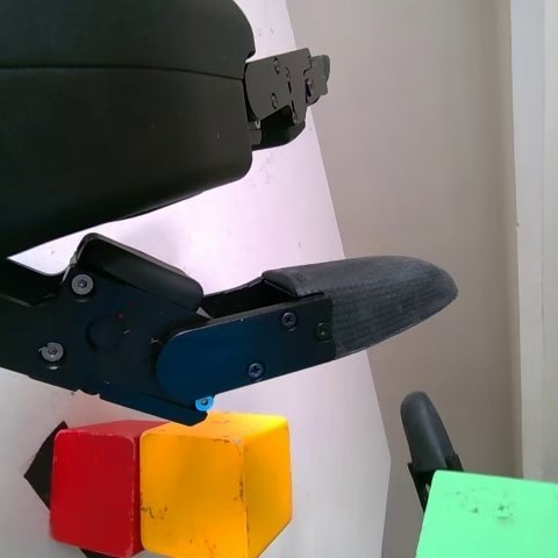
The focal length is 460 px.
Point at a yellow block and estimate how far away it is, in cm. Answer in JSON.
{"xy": [215, 487], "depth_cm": 16.9}
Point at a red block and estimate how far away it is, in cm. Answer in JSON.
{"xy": [95, 458], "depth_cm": 18.8}
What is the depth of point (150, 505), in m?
0.18
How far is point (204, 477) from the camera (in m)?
0.17
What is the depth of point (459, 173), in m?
0.56
